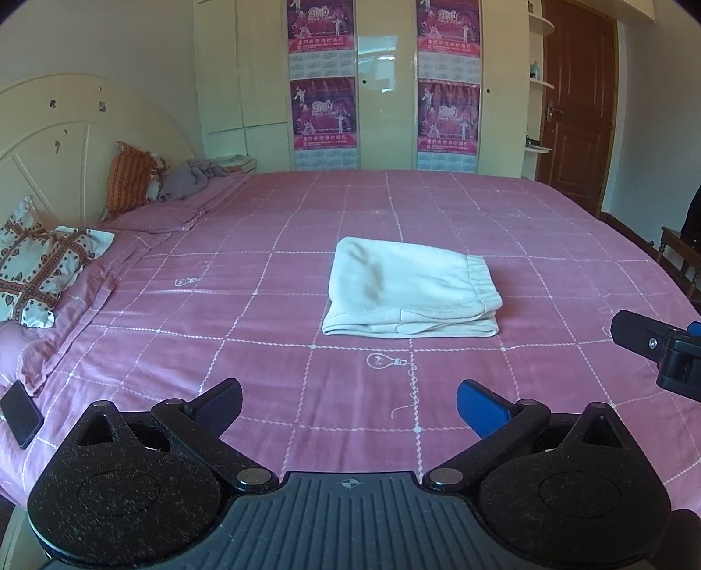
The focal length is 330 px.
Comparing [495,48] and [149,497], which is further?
[495,48]

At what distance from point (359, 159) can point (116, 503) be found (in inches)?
81.98

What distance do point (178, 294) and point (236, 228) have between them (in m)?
0.306

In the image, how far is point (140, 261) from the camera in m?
0.764

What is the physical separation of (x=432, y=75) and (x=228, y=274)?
1732mm

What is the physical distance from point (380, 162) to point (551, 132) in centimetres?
155.3

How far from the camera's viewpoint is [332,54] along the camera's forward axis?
4.941 feet

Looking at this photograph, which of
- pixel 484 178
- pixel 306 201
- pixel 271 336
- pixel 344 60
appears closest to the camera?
pixel 271 336

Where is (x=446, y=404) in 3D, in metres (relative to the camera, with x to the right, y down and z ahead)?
(0.125, 0.131, 0.398)

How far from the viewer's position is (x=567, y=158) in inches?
84.37

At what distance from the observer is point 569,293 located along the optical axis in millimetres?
586

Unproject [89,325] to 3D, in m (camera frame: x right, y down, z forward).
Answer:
(-0.579, 0.048, 0.553)

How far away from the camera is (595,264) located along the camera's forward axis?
2.191ft

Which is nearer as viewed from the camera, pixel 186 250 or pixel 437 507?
pixel 437 507

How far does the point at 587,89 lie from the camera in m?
1.740

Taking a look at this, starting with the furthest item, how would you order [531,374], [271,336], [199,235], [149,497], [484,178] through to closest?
[484,178], [199,235], [271,336], [531,374], [149,497]

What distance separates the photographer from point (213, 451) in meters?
0.069

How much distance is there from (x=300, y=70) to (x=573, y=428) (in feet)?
6.871

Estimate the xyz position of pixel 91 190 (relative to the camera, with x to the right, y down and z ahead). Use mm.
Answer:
(-973, -422, 887)

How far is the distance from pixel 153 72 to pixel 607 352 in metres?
2.017

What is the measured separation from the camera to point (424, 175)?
1.348 meters

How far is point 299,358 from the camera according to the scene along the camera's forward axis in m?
0.476

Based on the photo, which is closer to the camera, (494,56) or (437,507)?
(437,507)
